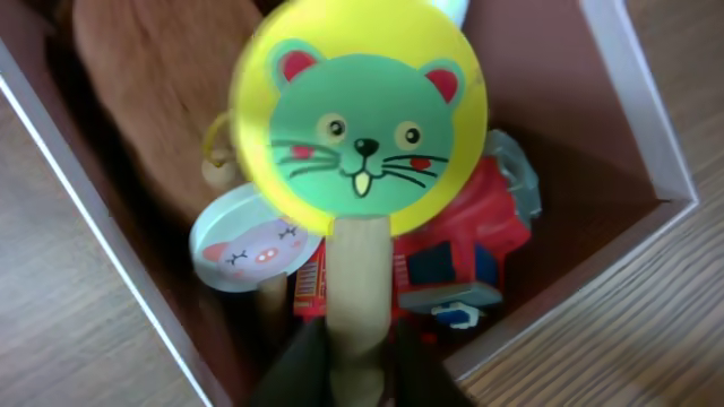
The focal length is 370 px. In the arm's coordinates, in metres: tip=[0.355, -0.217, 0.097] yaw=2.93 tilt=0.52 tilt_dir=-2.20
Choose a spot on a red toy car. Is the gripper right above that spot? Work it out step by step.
Red toy car: at (475, 244)
Going straight down, the gripper lands at: (358, 333)
Gap right in the image ≈ 0.046 m
Gap up in the image ≈ 0.020 m
Image right, in the arm's axes = (cos(yaw), sin(yaw)) = (cos(2.93), sin(2.93)) = (-0.978, 0.210)
Image up, in the arm's axes = (-sin(yaw), cos(yaw)) = (-0.210, -0.978)
Move = gap right × image right + gap up × image up = 0.046 × (-0.978, 0.210) + 0.020 × (-0.210, -0.978) = (-0.049, -0.010) m
Goal = tip + move = (0.355, -0.217) + (-0.049, -0.010) = (0.306, -0.227) m
Length of the move = √((-0.049)² + (-0.010)²) = 0.050 m
Lined up (within 0.02 m)? 0.050 ≥ 0.02, so no
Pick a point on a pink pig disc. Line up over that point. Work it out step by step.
Pink pig disc: at (244, 244)
Going straight down, the gripper lands at: (358, 333)
Gap right in the image ≈ -0.032 m
Gap up in the image ≈ 0.020 m
Image right, in the arm's axes = (cos(yaw), sin(yaw)) = (cos(2.93), sin(2.93)) = (-0.978, 0.210)
Image up, in the arm's axes = (-sin(yaw), cos(yaw)) = (-0.210, -0.978)
Move = gap right × image right + gap up × image up = -0.032 × (-0.978, 0.210) + 0.020 × (-0.210, -0.978) = (0.027, -0.026) m
Goal = tip + move = (0.355, -0.217) + (0.027, -0.026) = (0.382, -0.243) m
Length of the move = √(0.027² + (-0.026)²) = 0.037 m
Lined up before moving (within 0.02 m)? 0.037 ≥ 0.02, so no
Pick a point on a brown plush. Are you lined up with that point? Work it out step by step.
Brown plush: at (158, 92)
Going straight down, the gripper lands at: (358, 333)
Gap right in the image ≈ -0.055 m
Gap up in the image ≈ 0.067 m
Image right, in the arm's axes = (cos(yaw), sin(yaw)) = (cos(2.93), sin(2.93)) = (-0.978, 0.210)
Image up, in the arm's axes = (-sin(yaw), cos(yaw)) = (-0.210, -0.978)
Move = gap right × image right + gap up × image up = -0.055 × (-0.978, 0.210) + 0.067 × (-0.210, -0.978) = (0.040, -0.077) m
Goal = tip + move = (0.355, -0.217) + (0.040, -0.077) = (0.395, -0.294) m
Length of the move = √(0.040² + (-0.077)²) = 0.087 m
Lined up (within 0.02 m)? 0.087 ≥ 0.02, so no
